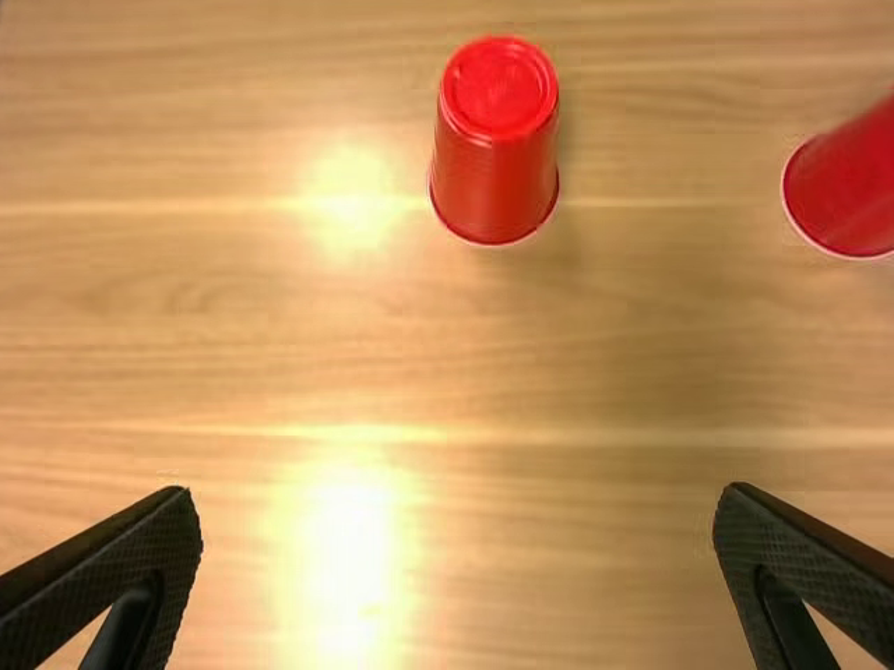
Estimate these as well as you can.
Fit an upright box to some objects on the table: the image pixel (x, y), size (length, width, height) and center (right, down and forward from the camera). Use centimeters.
- red plastic cup: [493, 177]; [7.7, 7.6, 11.3]; [3.3, -10.6, 33.6] cm

